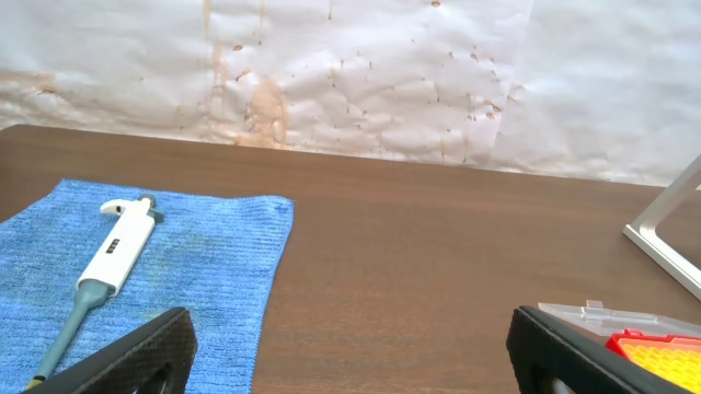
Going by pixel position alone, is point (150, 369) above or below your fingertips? Below
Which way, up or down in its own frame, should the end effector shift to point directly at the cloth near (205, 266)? Down
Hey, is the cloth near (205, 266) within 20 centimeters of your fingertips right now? Nope
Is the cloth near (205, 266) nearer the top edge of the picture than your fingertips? Yep
